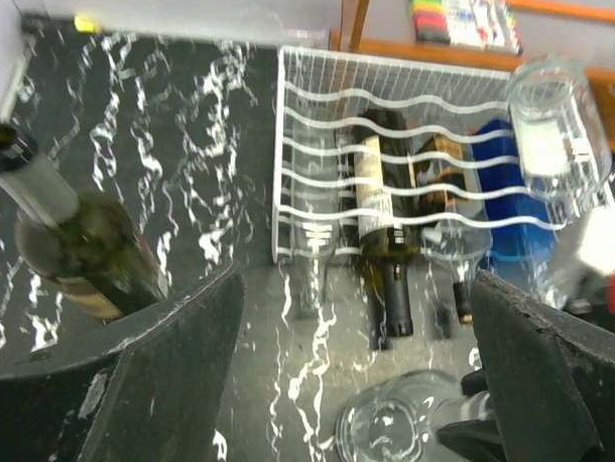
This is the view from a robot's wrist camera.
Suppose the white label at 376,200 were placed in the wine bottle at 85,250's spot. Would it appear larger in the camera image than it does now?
yes
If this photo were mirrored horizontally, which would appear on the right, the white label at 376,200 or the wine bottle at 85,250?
the wine bottle
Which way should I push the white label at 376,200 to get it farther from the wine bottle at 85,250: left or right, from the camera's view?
right
